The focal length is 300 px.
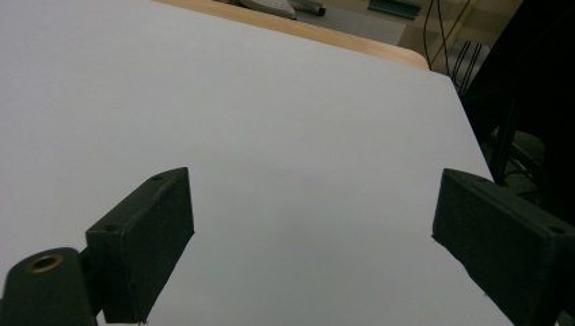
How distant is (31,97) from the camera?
0.705 ft

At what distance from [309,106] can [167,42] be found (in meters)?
0.16

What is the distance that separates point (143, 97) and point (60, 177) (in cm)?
8.8

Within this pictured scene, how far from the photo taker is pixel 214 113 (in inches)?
9.29

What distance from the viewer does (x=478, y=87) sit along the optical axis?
1.02m

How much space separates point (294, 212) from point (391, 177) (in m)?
0.08

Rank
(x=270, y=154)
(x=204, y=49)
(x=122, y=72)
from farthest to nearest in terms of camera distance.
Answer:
(x=204, y=49)
(x=122, y=72)
(x=270, y=154)

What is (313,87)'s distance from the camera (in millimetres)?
285

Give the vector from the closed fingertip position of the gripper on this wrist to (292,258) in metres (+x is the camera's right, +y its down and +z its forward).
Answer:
(-0.006, 0.047, 0.053)

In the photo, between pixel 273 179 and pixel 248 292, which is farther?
pixel 273 179

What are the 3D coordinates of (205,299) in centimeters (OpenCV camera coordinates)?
(-4.0, 6.7, 14.4)

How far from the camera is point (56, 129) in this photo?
7.83 inches

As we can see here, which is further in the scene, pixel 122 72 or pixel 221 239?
pixel 122 72

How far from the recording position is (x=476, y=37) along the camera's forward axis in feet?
3.72

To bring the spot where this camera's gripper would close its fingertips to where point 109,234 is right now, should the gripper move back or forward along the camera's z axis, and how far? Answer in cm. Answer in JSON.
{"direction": "back", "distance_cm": 5.1}

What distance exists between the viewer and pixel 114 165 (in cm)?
18.7

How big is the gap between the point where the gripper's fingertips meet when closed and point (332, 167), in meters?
0.11

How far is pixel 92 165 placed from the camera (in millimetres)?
185

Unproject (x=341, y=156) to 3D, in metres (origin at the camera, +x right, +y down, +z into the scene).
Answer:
(0.041, -0.004, 0.227)

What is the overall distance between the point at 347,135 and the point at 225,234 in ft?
0.43

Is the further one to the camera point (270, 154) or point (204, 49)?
point (204, 49)

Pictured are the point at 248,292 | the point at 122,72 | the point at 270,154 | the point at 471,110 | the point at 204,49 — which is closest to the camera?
the point at 248,292

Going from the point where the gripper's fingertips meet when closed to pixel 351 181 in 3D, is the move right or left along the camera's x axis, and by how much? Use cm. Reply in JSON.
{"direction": "right", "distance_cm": 3.8}

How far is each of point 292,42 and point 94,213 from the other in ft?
0.88

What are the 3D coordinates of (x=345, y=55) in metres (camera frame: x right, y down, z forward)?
(0.067, -0.125, 0.341)

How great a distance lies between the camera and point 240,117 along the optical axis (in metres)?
0.24

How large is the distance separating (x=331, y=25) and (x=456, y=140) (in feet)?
5.38
